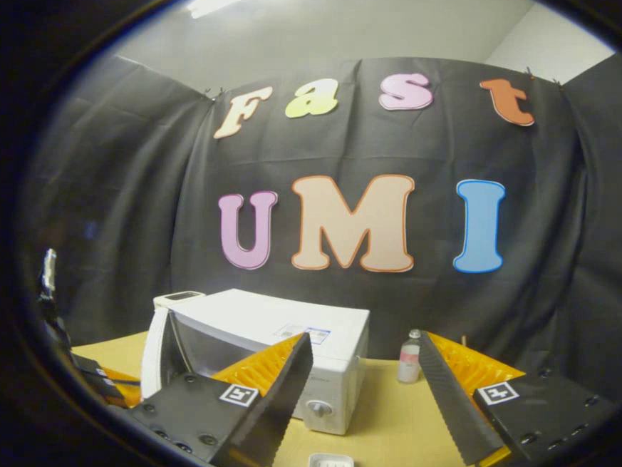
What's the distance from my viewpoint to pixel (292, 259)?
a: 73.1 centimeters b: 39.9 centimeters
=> a
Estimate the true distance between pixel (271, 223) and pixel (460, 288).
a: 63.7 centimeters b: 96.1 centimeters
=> a
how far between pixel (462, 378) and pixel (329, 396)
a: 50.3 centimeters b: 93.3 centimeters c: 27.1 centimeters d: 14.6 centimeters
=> c
